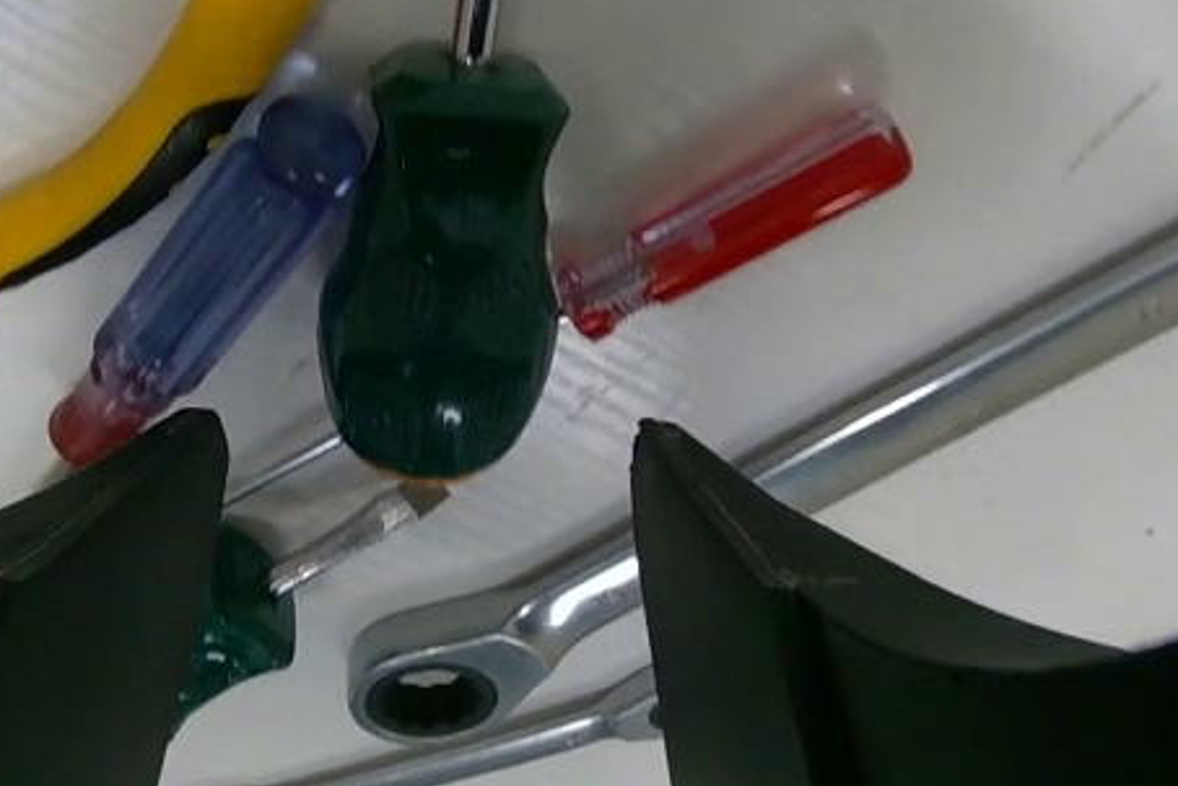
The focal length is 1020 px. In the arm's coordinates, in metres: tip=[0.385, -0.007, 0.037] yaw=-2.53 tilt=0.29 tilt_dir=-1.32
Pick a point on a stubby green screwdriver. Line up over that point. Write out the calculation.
Stubby green screwdriver: at (439, 302)
Spot straight below the gripper: (417, 437)
Gap right in the image ≈ 0.003 m
Gap up in the image ≈ 0.026 m
Image right, in the arm's axes = (cos(yaw), sin(yaw)) = (cos(-2.53), sin(-2.53)) = (-0.819, -0.574)
Image up, in the arm's axes = (-sin(yaw), cos(yaw)) = (0.574, -0.819)
Move = gap right × image right + gap up × image up = 0.003 × (-0.819, -0.574) + 0.026 × (0.574, -0.819) = (0.012, -0.023) m
New position = tip + move = (0.385, -0.007) + (0.012, -0.023) = (0.397, -0.030) m
Length of the move = √(0.012² + (-0.023)²) = 0.026 m
Already lined up (within 0.02 m)? 0.026 ≥ 0.02, so no
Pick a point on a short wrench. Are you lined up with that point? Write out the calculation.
Short wrench: at (406, 779)
Spot straight below the gripper: (417, 437)
Gap right in the image ≈ -0.004 m
Gap up in the image ≈ -0.130 m
Image right, in the arm's axes = (cos(yaw), sin(yaw)) = (cos(-2.53), sin(-2.53)) = (-0.819, -0.574)
Image up, in the arm's axes = (-sin(yaw), cos(yaw)) = (0.574, -0.819)
Move = gap right × image right + gap up × image up = -0.004 × (-0.819, -0.574) + (-0.130) × (0.574, -0.819) = (-0.071, 0.109) m
New position = tip + move = (0.385, -0.007) + (-0.071, 0.109) = (0.314, 0.102) m
Length of the move = √((-0.071)² + 0.109²) = 0.130 m
Lined up (within 0.02 m)? 0.130 ≥ 0.02, so no
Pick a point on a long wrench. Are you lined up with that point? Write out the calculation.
Long wrench: at (927, 405)
Spot straight below the gripper: (417, 437)
Gap right in the image ≈ 0.093 m
Gap up in the image ≈ -0.019 m (as if seen from straight overhead; perspective puts the point's pixel above the landing spot)
Image right, in the arm's axes = (cos(yaw), sin(yaw)) = (cos(-2.53), sin(-2.53)) = (-0.819, -0.574)
Image up, in the arm's axes = (-sin(yaw), cos(yaw)) = (0.574, -0.819)
Move = gap right × image right + gap up × image up = 0.093 × (-0.819, -0.574) + (-0.019) × (0.574, -0.819) = (-0.087, -0.038) m
New position = tip + move = (0.385, -0.007) + (-0.087, -0.038) = (0.298, -0.045) m
Length of the move = √((-0.087)² + (-0.038)²) = 0.095 m
Lined up (within 0.02 m)? 0.095 ≥ 0.02, so no
